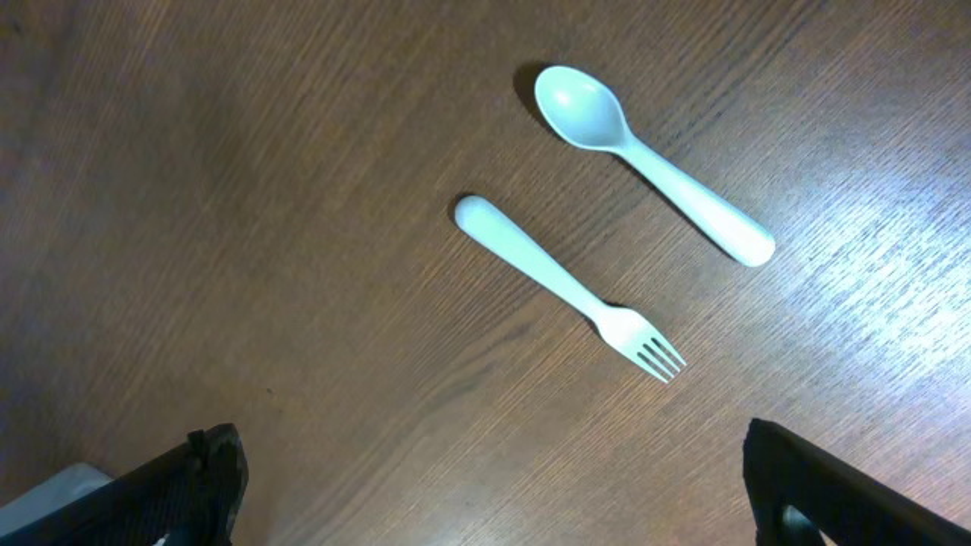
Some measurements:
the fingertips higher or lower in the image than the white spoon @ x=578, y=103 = Lower.
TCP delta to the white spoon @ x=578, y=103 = Right: 0.050 metres, up: 0.044 metres, forward: 0.199 metres.
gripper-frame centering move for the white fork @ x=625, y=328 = Right: 0.085 metres, down: 0.081 metres.
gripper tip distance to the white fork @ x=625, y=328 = 0.215 metres.
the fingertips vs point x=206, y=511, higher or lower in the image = Higher.
